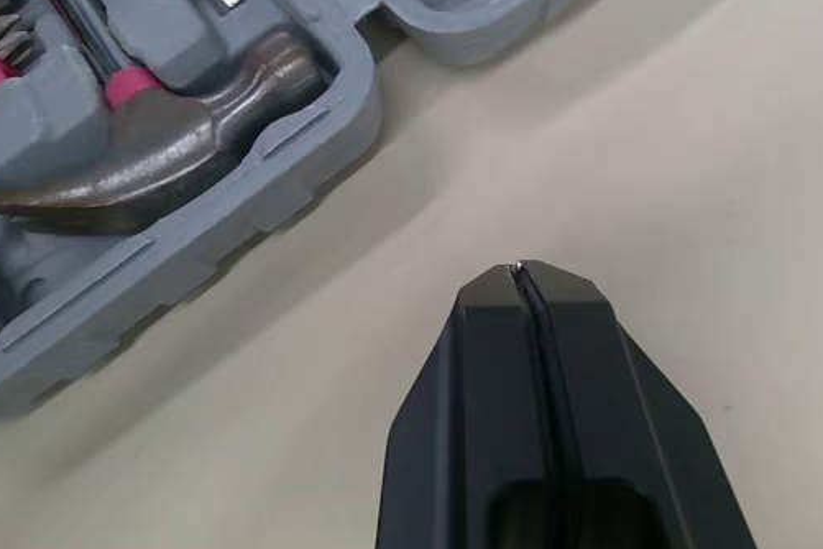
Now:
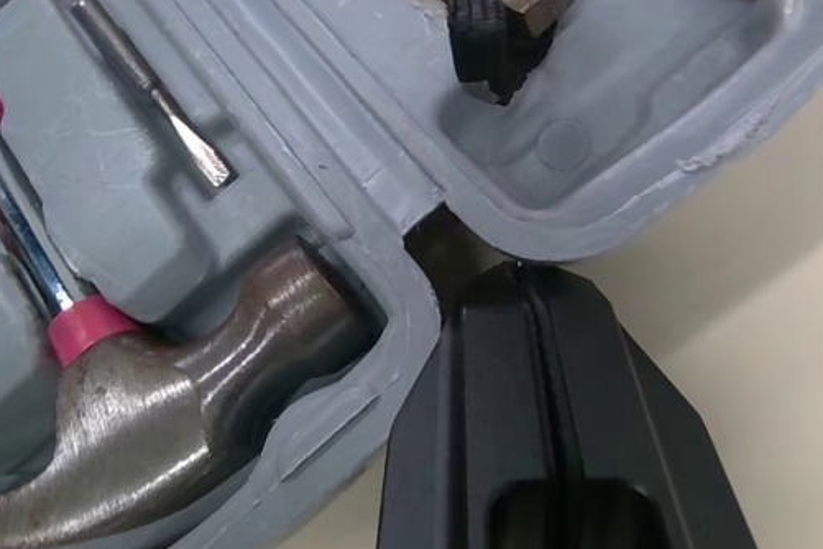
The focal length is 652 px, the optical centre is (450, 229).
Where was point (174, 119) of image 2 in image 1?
out of view
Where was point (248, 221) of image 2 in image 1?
[252, 21]
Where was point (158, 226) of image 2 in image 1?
[189, 21]
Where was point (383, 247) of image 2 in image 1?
[340, 26]
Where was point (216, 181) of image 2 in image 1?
[229, 3]
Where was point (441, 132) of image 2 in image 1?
out of view
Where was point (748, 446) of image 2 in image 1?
[574, 174]
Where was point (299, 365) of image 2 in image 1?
[280, 102]
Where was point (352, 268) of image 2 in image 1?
[318, 39]
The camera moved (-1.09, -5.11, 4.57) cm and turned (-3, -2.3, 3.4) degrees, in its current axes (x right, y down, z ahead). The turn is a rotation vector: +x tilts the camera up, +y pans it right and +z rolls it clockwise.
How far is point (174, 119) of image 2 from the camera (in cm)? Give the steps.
Same point in image 1: out of view, so can't triangulate
Estimated depth ≈ 10.7 cm
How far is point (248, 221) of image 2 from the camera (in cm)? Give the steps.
Same point in image 1: (252, 21)
Lens distortion: small
Corrected for the turn = (252, 21) rotated by (3, 2.3, -3.4) degrees = (264, -3)
Shift in y = -3 − 221 = -224 px
Pixels from centre = -3 − 229 = -232 px
Depth = (focal length × move down − pixels from centre × move ahead) ÷ shift = (652 × (-5.11) − (-232) × 4.57) ÷ (-224) = (-3331.72 − (-1060.24)) ÷ (-224) = -2271.48 ÷ (-224) = 10.1 cm
